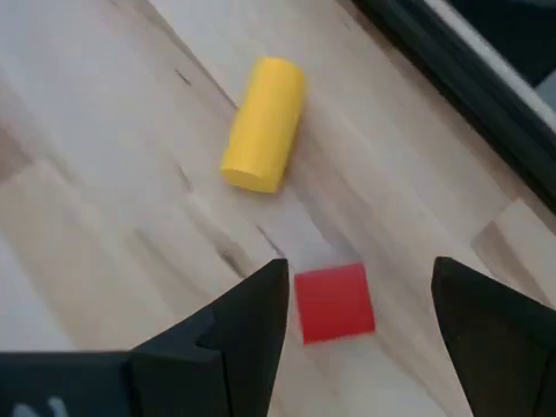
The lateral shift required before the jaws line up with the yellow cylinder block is 3.9 centimeters left.
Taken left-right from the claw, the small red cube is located 0.8 centimeters left.
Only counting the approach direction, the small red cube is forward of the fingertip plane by 3.3 centimeters.
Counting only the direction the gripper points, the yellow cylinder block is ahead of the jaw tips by 7.2 centimeters.
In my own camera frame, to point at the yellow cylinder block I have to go up.
